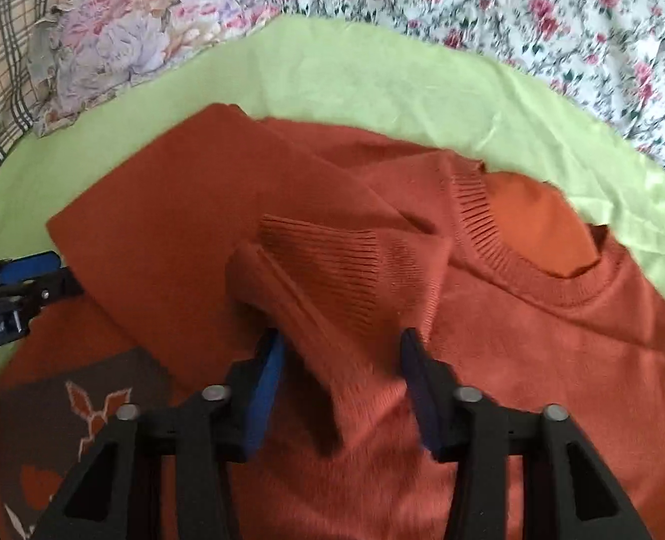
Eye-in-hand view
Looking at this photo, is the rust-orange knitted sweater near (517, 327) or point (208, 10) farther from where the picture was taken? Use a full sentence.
Between the rust-orange knitted sweater near (517, 327) and point (208, 10), the one lying at greater depth is point (208, 10).

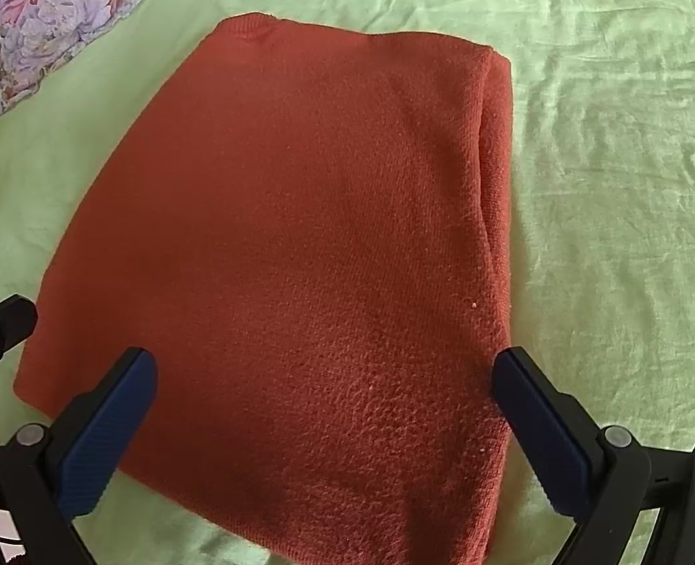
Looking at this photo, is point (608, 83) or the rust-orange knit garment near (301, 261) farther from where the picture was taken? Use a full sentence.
Between point (608, 83) and the rust-orange knit garment near (301, 261), the one lying at greater depth is point (608, 83).

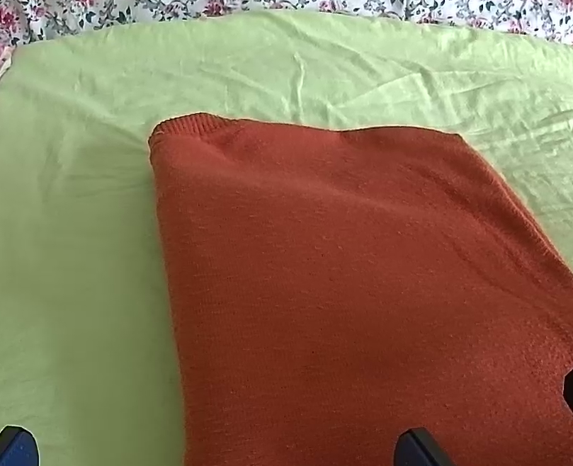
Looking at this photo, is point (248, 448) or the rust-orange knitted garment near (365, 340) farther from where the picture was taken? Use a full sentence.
Between point (248, 448) and the rust-orange knitted garment near (365, 340), the one lying at greater depth is the rust-orange knitted garment near (365, 340).

